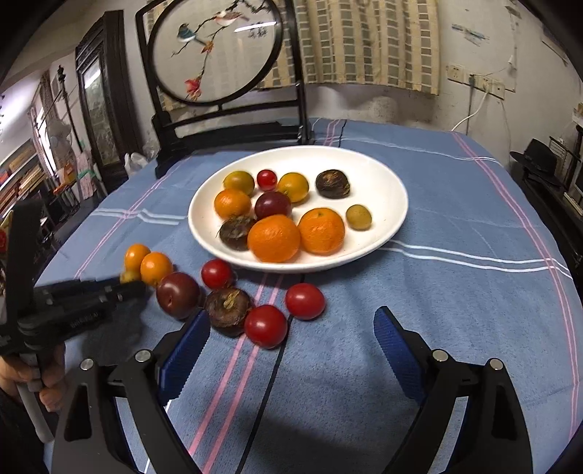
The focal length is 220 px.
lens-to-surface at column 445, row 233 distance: 0.215 meters
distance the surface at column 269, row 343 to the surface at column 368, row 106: 1.077 meters
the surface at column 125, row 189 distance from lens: 0.411 meters
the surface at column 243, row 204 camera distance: 0.235 meters
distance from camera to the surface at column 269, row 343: 0.143 meters
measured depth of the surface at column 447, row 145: 0.396 meters
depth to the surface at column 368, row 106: 0.851 meters
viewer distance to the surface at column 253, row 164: 0.329 meters
